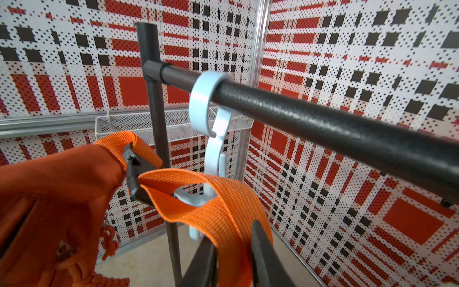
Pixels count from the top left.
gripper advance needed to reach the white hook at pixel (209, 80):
1.9 in
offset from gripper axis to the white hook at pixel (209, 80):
0.6 in left, 2.9 in up
